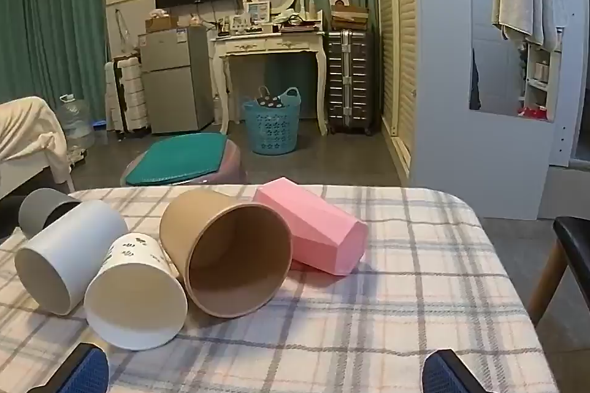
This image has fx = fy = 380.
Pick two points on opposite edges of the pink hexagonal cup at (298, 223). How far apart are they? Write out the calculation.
Physical span ≈ 10.7 cm
Edges: (253, 197), (359, 259)
Span in the image = √((359 − 253)² + (259 − 197)²) = 123 px
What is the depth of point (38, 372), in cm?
23.7
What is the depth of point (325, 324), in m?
0.269
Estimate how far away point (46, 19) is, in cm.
275.0
